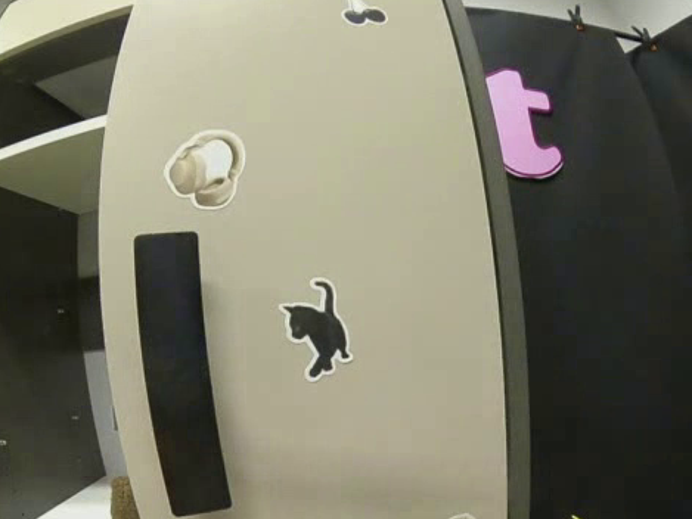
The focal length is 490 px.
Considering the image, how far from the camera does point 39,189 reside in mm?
524

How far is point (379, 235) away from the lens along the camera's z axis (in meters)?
0.316

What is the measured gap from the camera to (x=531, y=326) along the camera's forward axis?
31.91 inches

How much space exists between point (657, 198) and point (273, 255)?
944 mm

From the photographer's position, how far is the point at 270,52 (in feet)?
1.045

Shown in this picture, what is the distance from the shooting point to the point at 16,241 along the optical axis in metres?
0.500

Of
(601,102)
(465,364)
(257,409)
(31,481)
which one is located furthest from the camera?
(601,102)

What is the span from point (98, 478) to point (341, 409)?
1.731 feet

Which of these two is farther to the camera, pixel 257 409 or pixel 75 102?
pixel 75 102

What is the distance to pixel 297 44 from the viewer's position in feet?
1.073

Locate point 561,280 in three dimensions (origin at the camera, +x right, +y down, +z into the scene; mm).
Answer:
(408, 32, 831)

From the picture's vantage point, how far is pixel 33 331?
0.509 metres

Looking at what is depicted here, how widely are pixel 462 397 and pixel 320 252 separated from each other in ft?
0.496

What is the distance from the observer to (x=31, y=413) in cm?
46.1

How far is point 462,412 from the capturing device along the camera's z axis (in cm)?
30.9

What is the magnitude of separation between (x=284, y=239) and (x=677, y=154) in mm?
1044

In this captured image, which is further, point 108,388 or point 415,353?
point 108,388

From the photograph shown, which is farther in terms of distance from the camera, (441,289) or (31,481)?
(31,481)

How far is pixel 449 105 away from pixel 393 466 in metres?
0.315

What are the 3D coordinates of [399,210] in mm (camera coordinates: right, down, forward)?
(36, -40, 325)

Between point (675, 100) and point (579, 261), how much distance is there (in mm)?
604

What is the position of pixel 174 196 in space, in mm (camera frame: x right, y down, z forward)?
(-104, -48, 276)

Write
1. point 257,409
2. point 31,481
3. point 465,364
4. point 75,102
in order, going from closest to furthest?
1. point 257,409
2. point 465,364
3. point 31,481
4. point 75,102
